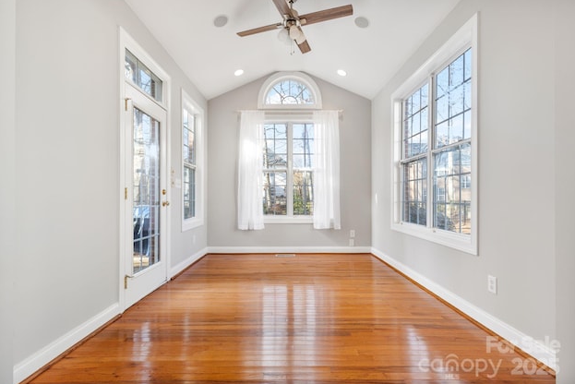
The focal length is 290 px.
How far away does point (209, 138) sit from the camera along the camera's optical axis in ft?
16.2

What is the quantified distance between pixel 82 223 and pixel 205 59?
264cm

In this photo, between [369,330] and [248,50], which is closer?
[369,330]

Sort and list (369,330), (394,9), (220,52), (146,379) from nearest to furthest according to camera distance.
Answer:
(146,379)
(369,330)
(394,9)
(220,52)

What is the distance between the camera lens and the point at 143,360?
1728mm

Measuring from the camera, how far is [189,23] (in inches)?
118

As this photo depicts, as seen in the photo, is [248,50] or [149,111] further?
[248,50]

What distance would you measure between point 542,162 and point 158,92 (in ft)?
11.2

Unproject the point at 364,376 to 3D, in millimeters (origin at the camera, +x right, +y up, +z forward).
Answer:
(415, -1000, 1579)

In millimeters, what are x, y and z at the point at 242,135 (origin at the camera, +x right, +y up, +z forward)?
(-756, 946, 4864)

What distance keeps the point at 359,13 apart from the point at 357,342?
120 inches

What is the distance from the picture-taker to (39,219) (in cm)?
160

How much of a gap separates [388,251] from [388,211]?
0.57 metres

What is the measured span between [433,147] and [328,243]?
2.43m

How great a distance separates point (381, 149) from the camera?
4464 mm

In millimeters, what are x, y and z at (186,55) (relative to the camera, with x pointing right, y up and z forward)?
(-1220, 1650, 3535)

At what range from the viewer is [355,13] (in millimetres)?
3024

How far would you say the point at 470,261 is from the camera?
2.34 metres

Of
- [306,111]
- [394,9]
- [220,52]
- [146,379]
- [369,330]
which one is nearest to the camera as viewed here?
[146,379]

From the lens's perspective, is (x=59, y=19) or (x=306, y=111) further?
(x=306, y=111)

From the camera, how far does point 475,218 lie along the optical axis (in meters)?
2.26

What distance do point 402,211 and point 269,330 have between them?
8.57 ft

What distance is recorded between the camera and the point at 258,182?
4.87m
